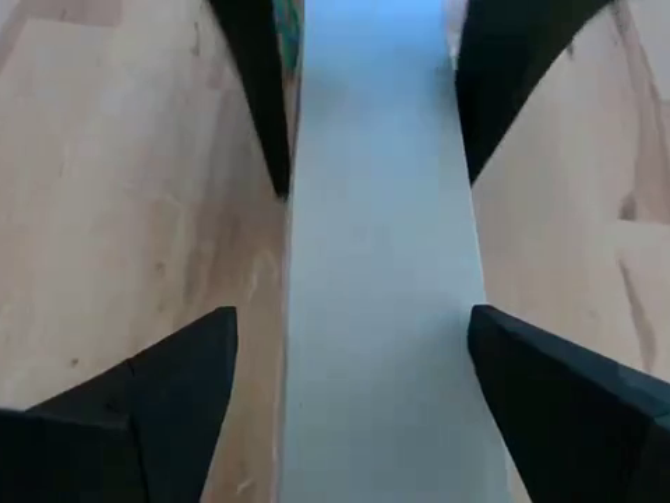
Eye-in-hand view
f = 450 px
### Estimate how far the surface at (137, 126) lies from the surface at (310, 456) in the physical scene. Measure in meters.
0.142 meters

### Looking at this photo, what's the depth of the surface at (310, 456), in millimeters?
91 millimeters

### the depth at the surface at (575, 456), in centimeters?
6.8 centimeters

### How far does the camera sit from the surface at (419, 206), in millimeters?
123 millimeters

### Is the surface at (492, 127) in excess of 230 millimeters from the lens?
Nope

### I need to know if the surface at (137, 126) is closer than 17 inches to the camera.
Yep

